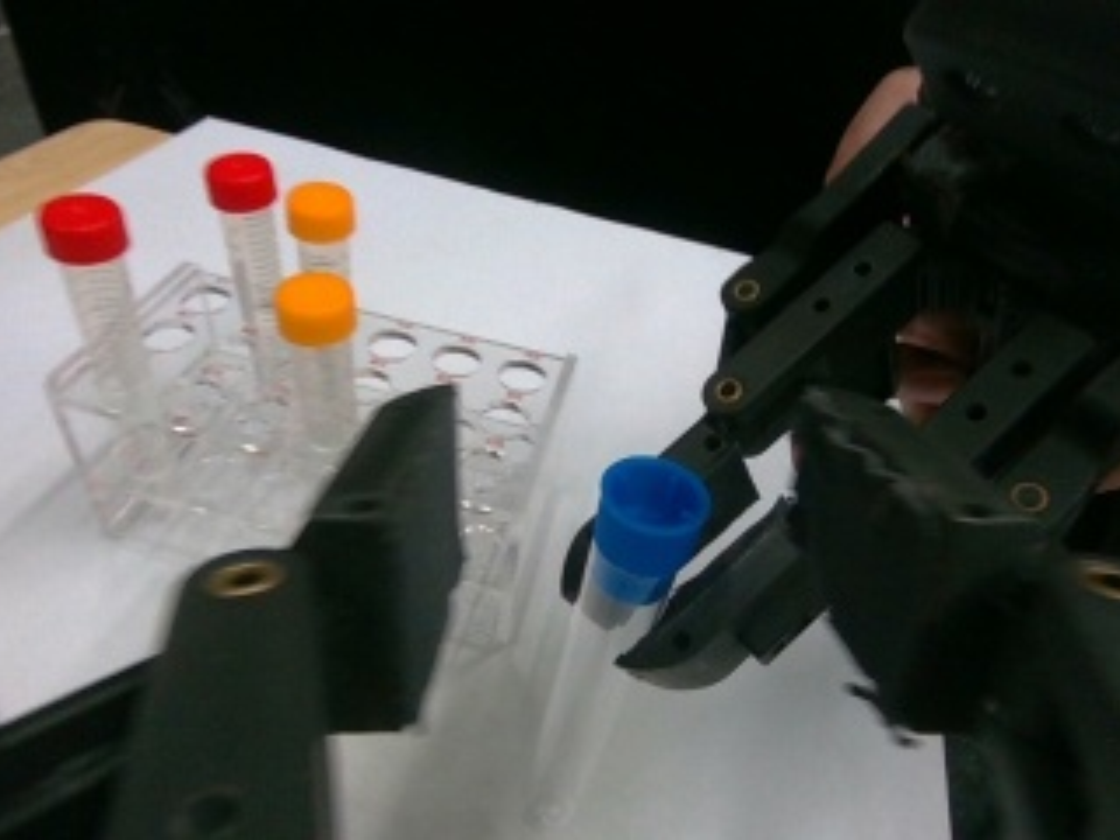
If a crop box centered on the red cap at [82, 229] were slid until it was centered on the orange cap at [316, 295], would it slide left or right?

right

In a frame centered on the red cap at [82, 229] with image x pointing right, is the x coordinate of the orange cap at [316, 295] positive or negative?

positive

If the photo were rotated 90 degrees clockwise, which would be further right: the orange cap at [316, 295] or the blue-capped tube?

the orange cap

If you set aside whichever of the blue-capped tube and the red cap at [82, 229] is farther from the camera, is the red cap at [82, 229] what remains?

no

